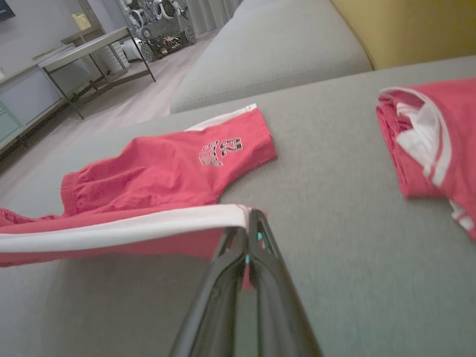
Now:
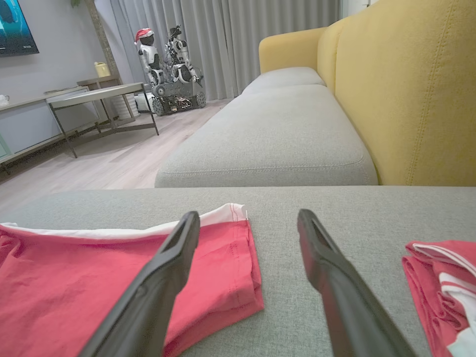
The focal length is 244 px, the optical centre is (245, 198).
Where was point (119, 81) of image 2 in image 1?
[102, 31]
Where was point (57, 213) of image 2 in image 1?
[101, 144]
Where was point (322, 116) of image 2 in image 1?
[318, 22]
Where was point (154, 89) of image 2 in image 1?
[139, 32]
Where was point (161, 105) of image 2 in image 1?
[150, 49]
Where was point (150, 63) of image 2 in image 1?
[129, 4]
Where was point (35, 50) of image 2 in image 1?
[11, 14]
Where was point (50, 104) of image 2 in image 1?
[44, 68]
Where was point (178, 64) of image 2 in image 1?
[159, 0]
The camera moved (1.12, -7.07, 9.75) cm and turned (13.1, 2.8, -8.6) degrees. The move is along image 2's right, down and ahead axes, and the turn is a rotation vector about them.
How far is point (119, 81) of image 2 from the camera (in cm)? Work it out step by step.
Match in image 1: (102, 31)
Lens distortion: too large to triangulate
Depth ≈ 291.2 cm
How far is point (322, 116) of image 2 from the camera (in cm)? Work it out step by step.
Match in image 1: (318, 22)
Lens distortion: small
Corrected for the turn = (318, 22) rotated by (-13.1, -2.8, 8.6) degrees = (316, 107)
Disparity in y = 107 - 116 = -9 px, too small to triangulate
Depth ≈ 78.0 cm
